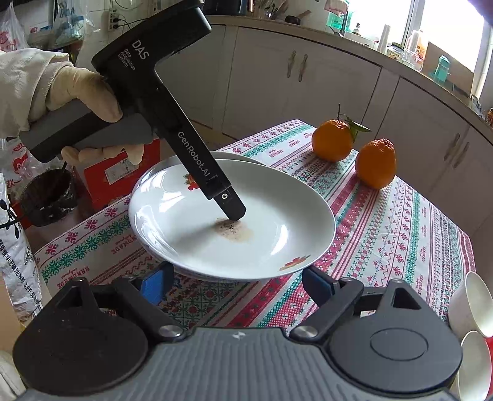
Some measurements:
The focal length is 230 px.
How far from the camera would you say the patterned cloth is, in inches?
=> 11.8 inches
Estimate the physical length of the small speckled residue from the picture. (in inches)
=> 1.2 inches
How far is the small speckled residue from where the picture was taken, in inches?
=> 7.0 inches
